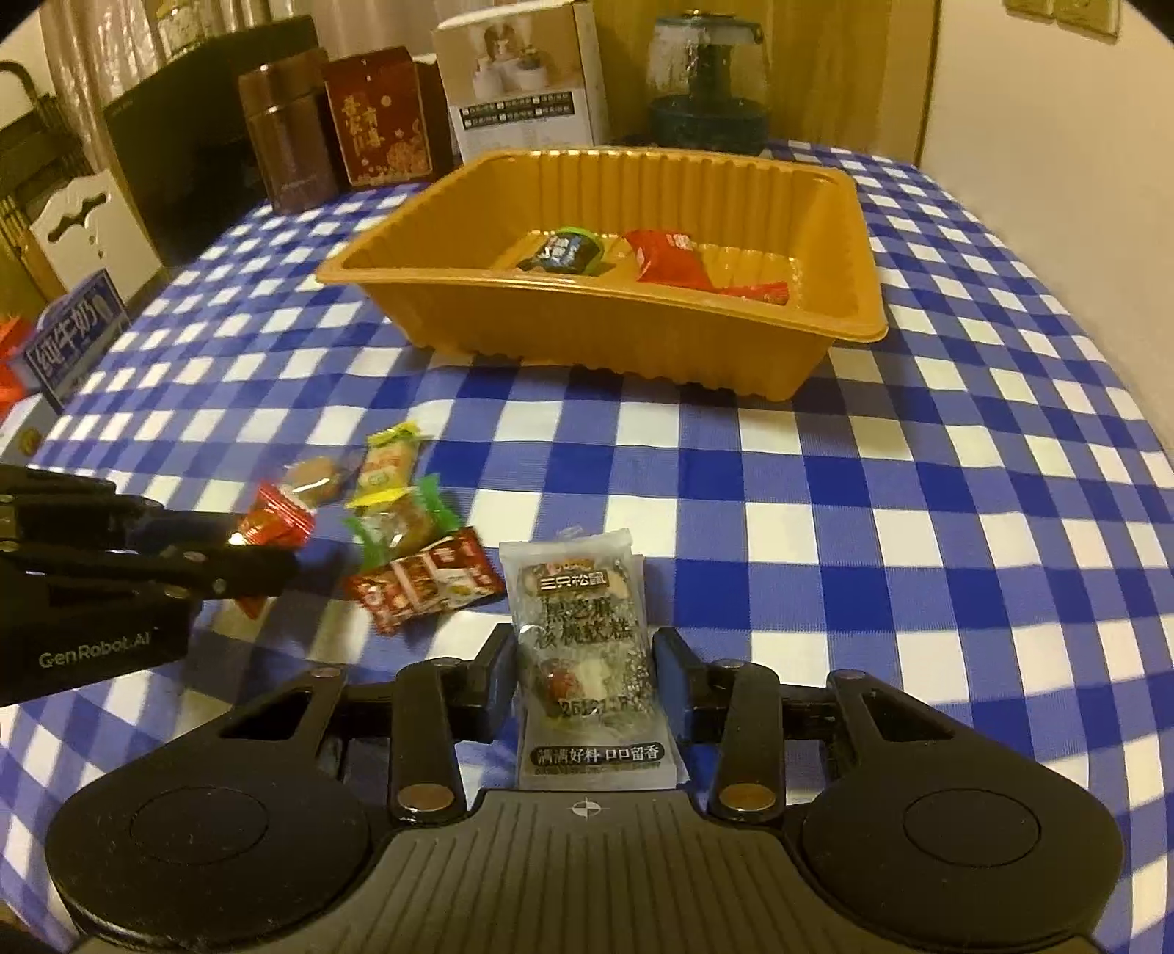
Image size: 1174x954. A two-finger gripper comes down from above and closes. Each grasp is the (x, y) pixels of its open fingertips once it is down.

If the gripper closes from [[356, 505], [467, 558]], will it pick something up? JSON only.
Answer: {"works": false, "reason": "slips"}

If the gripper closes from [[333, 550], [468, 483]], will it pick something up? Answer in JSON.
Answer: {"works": true}

